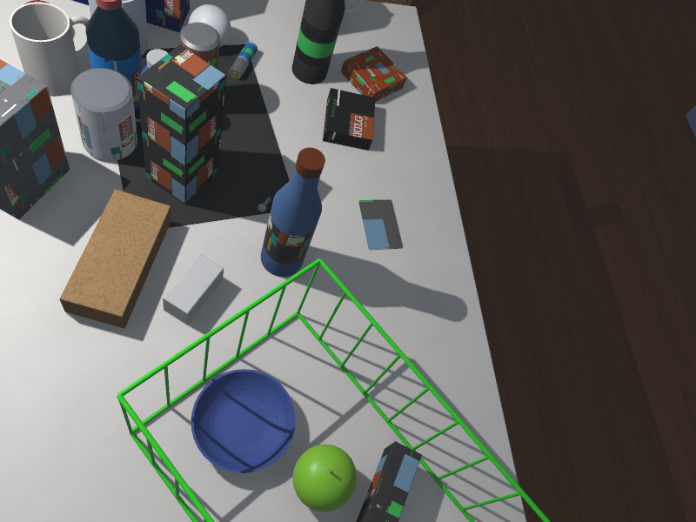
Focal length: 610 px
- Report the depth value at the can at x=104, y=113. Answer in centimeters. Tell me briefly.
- The range from the camera to the can at x=104, y=113 is 77.7 cm.
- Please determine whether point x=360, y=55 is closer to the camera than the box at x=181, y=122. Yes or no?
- no
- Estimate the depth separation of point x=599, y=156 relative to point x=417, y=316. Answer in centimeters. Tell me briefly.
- Subtracting the depth of point x=417, y=316 from that of point x=599, y=156 gives 157.5 cm.
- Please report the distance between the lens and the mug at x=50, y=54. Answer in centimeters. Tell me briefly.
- Measured from the camera, the mug at x=50, y=54 is 82.9 cm away.
